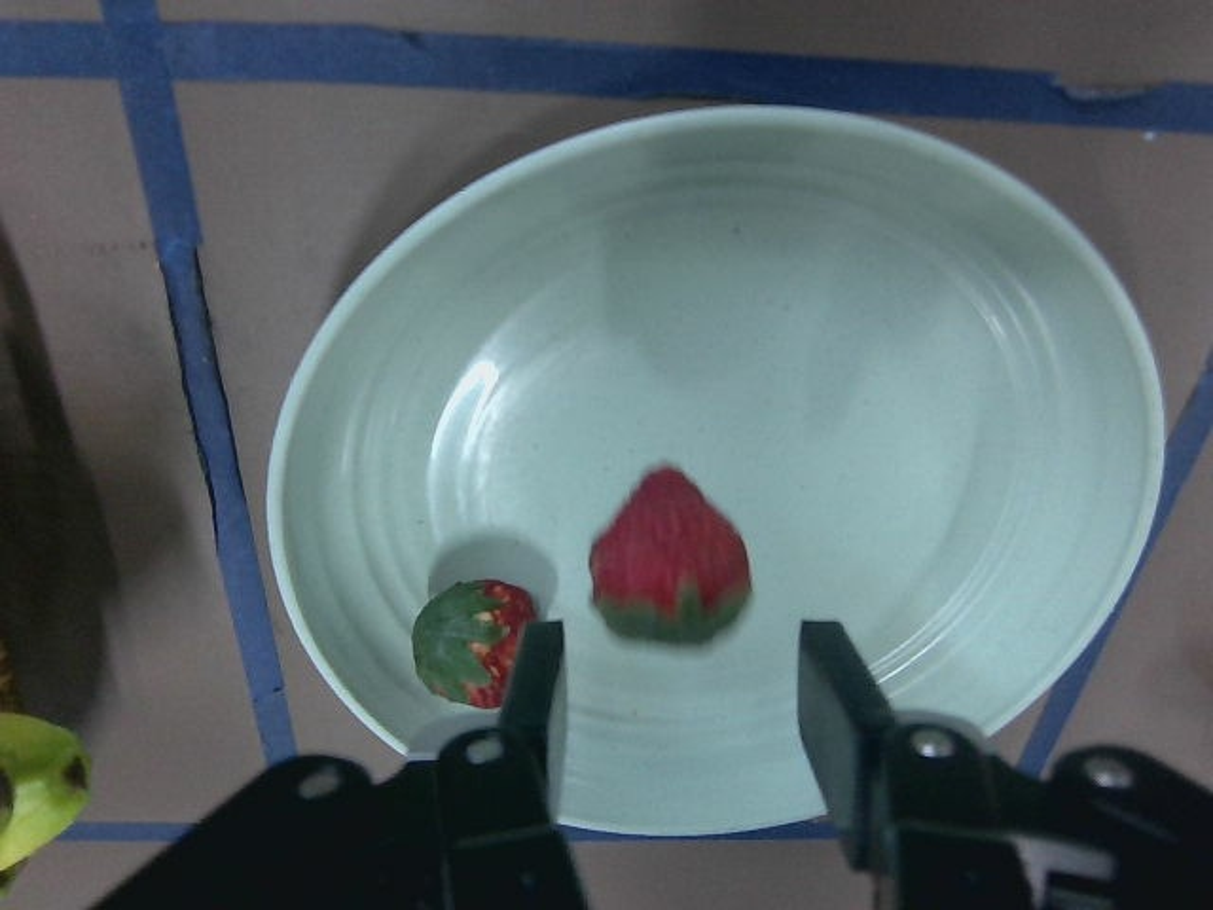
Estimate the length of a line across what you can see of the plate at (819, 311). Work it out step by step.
True size ≈ 19.0 cm
Edge pixels: (311, 658), (1111, 275)
Apparent size = √((1111 - 311)² + (658 - 275)²) = 887 px
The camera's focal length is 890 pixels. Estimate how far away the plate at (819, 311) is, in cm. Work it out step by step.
Depth = focal length × true size / apparent size = 890 × 19.0 / 887 = 19.1 cm
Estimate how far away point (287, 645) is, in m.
0.246
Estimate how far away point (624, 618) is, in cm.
21.7
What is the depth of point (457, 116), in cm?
17.1
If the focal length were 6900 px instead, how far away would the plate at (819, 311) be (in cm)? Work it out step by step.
Depth = focal length × true size / apparent size = 6900 × 19.0 / 887 = 147.8 cm
